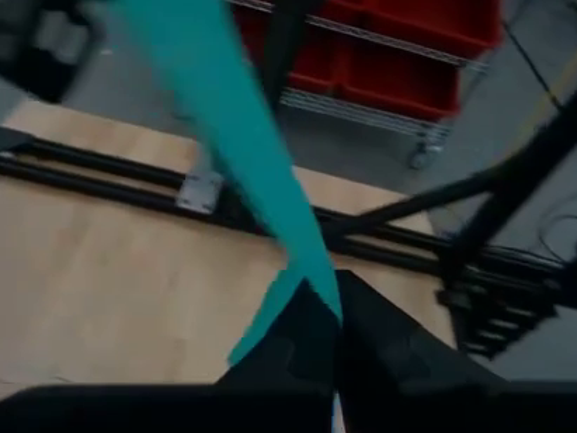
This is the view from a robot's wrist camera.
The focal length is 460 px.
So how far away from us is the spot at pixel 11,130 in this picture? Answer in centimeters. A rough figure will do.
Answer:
about 69 cm
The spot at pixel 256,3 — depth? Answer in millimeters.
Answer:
about 1765 mm
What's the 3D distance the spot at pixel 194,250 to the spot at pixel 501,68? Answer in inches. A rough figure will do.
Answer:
about 135 in
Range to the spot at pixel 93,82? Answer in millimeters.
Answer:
about 2046 mm
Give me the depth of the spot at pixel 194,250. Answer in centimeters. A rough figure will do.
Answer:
about 65 cm
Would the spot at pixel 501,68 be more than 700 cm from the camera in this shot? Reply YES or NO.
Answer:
NO
